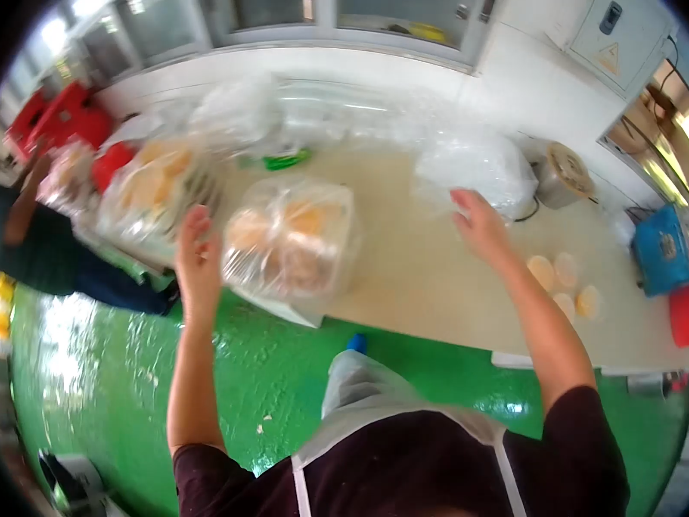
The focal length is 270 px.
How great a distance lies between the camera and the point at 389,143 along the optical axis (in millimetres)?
595

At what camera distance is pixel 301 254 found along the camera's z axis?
437 millimetres

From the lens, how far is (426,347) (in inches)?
44.57

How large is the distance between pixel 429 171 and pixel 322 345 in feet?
3.300

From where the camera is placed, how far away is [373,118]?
0.582 meters

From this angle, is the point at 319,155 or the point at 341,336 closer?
the point at 319,155

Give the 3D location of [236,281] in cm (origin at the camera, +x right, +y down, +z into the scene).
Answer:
(-20.0, 4.0, 46.1)

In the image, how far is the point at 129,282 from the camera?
1.356m

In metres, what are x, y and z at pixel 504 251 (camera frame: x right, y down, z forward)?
(0.217, -0.012, 0.313)

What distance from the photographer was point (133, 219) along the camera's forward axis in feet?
1.372

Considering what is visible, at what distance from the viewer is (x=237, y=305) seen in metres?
1.326

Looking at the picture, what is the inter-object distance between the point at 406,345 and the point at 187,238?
42.03 inches

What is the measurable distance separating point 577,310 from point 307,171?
32.47 inches

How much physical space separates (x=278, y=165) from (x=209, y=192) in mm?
194

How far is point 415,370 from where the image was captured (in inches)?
44.75

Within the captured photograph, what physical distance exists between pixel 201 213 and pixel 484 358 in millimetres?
1371

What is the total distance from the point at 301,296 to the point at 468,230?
0.309 meters

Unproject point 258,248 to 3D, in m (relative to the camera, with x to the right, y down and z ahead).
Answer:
(-0.148, -0.018, 0.439)

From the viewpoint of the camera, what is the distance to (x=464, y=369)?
112.6 centimetres
